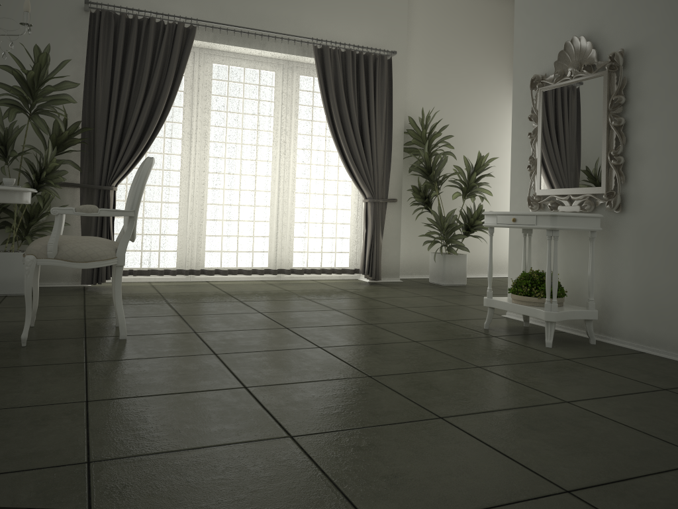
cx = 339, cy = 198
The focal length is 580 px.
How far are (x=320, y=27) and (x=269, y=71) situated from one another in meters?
0.85

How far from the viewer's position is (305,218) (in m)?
6.35

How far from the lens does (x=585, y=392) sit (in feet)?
8.38

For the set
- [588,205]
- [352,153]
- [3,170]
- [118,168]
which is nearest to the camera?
[588,205]

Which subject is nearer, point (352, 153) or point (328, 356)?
point (328, 356)

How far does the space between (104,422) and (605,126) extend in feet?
10.7

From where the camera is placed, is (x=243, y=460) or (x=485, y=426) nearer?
(x=243, y=460)

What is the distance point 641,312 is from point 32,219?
15.7 feet

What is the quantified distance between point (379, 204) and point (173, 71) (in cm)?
259

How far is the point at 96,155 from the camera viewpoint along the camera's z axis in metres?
5.38

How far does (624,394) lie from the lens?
100 inches

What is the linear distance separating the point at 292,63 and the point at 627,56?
11.8ft

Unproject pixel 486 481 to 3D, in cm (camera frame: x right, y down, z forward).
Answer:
(42, 79, 164)

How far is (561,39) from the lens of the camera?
164 inches

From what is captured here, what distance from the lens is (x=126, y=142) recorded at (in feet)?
17.8

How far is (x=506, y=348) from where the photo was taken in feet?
11.2

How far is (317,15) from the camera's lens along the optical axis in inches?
258

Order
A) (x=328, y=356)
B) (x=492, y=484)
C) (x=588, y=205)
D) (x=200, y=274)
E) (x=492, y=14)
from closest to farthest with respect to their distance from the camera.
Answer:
(x=492, y=484)
(x=328, y=356)
(x=588, y=205)
(x=200, y=274)
(x=492, y=14)

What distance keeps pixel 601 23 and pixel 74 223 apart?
15.6 ft

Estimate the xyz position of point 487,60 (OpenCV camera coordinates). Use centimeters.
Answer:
(200, -186, 787)

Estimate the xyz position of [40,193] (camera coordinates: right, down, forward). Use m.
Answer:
(-2.77, -0.05, 5.42)

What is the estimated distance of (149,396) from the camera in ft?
7.54

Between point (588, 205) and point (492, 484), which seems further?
point (588, 205)
